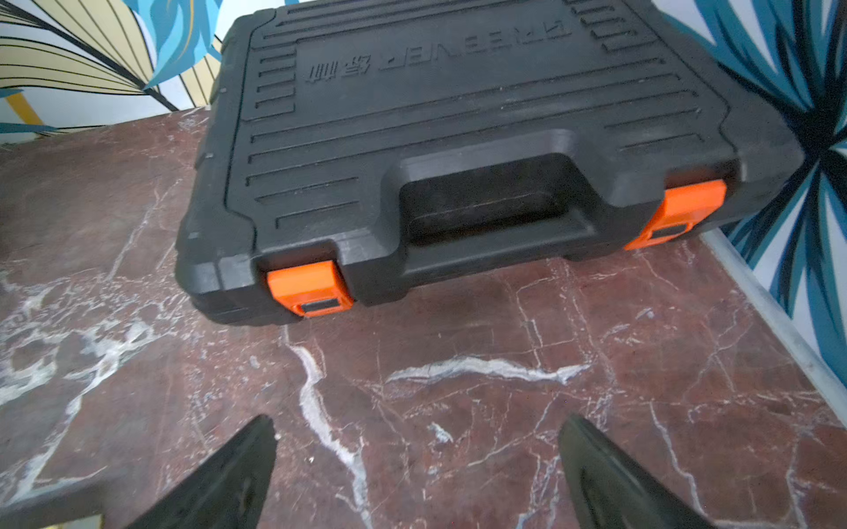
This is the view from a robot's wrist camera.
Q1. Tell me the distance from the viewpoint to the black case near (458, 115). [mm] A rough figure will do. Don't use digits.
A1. one hundred ninety-five millimetres

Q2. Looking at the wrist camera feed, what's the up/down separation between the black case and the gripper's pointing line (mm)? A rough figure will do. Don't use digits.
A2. up by eighty millimetres

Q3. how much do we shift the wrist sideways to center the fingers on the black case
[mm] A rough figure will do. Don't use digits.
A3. right by twenty-six millimetres

